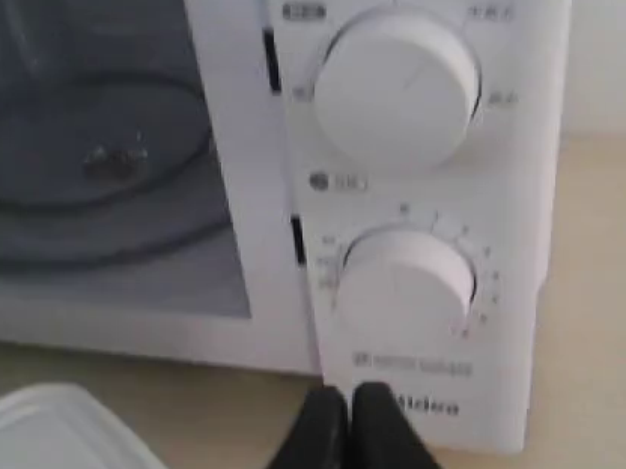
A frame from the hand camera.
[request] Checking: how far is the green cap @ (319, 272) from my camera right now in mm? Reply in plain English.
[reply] I don't see the green cap anywhere in the frame.
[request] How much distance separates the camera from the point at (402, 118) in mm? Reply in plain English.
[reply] Roughly 203 mm.
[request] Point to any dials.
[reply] (398, 89)
